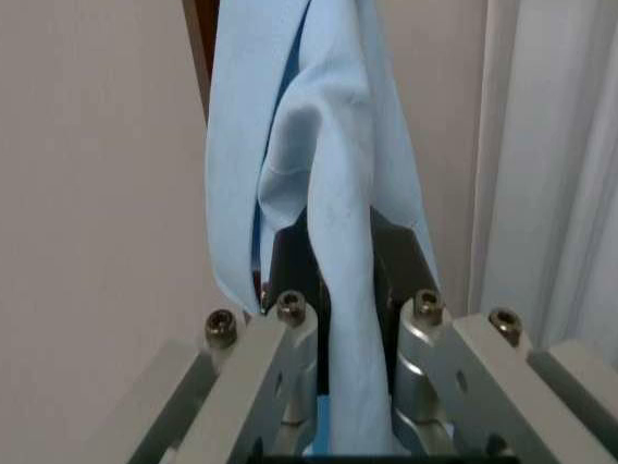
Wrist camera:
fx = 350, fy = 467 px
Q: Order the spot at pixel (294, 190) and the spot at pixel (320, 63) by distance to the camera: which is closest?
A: The spot at pixel (320, 63)
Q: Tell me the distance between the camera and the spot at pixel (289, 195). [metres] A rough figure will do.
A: Around 0.14 m
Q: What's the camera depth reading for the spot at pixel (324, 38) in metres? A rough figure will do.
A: Around 0.12 m
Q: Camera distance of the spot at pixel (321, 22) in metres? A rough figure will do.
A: Around 0.12 m
